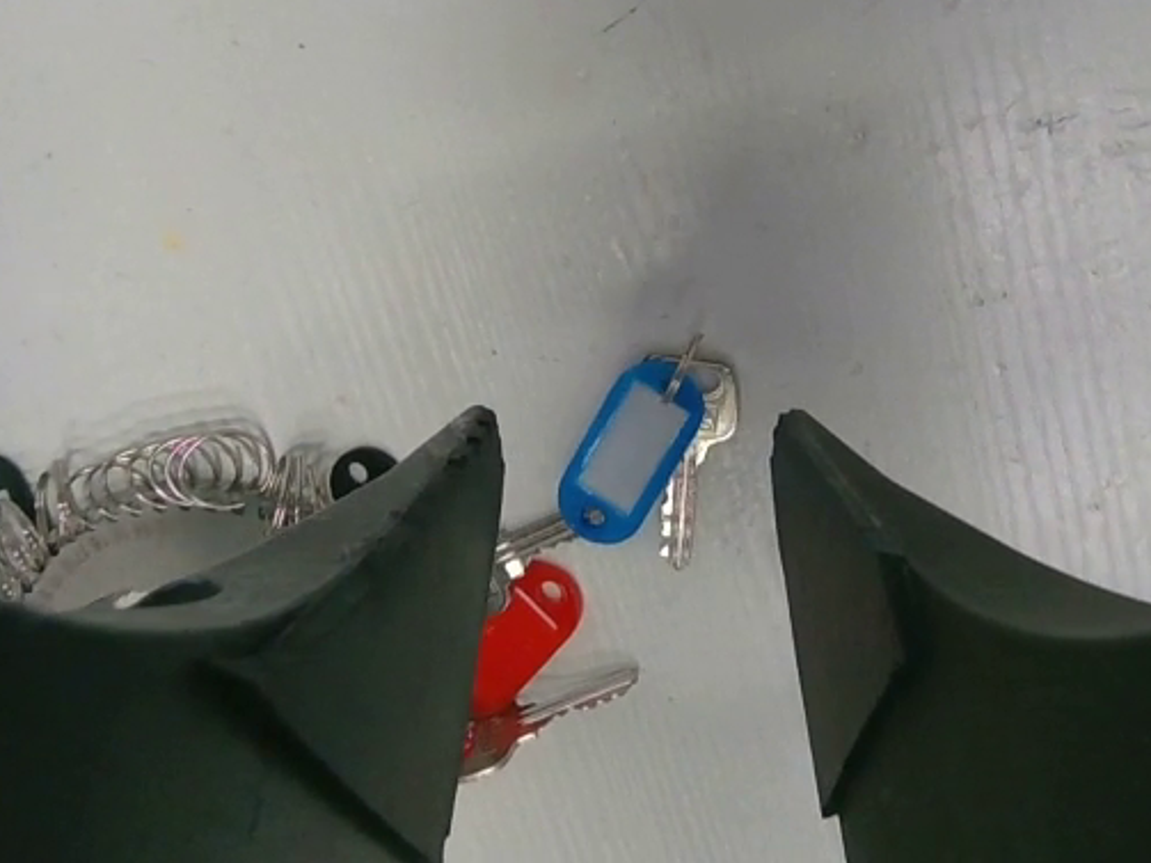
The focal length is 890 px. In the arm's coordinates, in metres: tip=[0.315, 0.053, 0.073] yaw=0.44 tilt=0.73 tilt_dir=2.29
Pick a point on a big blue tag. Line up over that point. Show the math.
Big blue tag: pixel (639, 433)
Where the gripper would land: (697, 358)
Offset right in the picture: about -0.013 m
Offset up in the picture: about -0.018 m
Picture right, in the arm's axes = (cos(yaw), sin(yaw)) = (cos(0.44), sin(0.44)) = (0.905, 0.426)
Picture up, in the arm's axes = (-sin(yaw), cos(yaw)) = (-0.426, 0.905)
Move = offset right * picture right + offset up * picture up = -0.013 * (0.905, 0.426) + (-0.018) * (-0.426, 0.905) = (-0.004, -0.022) m
Goal = tip + move = (0.315, 0.053) + (-0.004, -0.022) = (0.311, 0.031) m
Length of the move = sqrt((-0.004)^2 + (-0.022)^2) = 0.022 m
Lined up before moving (within 0.02 m)? 0.022 >= 0.02, so no
